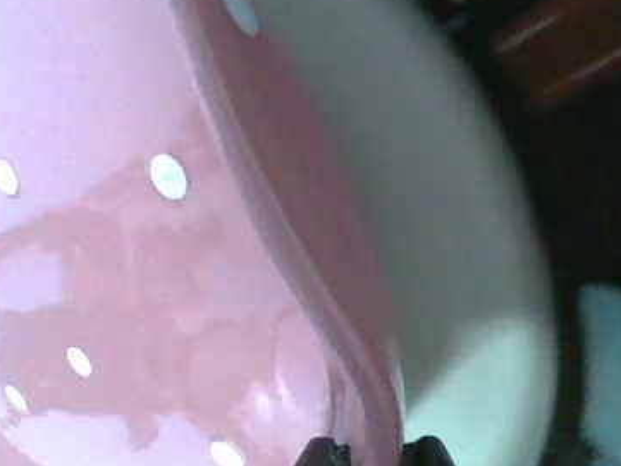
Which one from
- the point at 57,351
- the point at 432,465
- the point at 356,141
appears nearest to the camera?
the point at 432,465

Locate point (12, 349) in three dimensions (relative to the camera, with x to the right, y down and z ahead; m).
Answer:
(-0.067, 0.026, 0.157)

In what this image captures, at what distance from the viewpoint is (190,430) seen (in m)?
0.131

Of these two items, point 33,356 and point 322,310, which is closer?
point 322,310

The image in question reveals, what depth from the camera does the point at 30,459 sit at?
174 millimetres

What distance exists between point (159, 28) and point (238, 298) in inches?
1.68

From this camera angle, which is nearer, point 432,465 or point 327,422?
point 432,465

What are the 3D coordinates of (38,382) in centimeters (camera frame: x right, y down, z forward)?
(-6.1, 3.4, 15.7)

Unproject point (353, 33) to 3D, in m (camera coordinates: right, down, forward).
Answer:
(0.006, -0.029, 0.097)

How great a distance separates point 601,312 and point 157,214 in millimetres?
69

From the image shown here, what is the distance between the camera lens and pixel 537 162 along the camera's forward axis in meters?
0.088

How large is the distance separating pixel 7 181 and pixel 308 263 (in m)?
0.075

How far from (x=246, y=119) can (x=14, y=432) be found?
130 mm

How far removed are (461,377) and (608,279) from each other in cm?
3.1

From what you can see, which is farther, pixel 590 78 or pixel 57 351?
pixel 57 351

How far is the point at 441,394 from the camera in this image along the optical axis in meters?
0.111

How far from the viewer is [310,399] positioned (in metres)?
0.107

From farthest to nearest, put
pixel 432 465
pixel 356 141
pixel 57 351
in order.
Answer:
1. pixel 57 351
2. pixel 356 141
3. pixel 432 465

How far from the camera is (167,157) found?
4.12 inches

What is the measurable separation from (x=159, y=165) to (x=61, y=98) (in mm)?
21

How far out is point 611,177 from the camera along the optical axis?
82mm

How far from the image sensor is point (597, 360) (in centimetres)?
9.1

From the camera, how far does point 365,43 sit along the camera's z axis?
0.096 metres
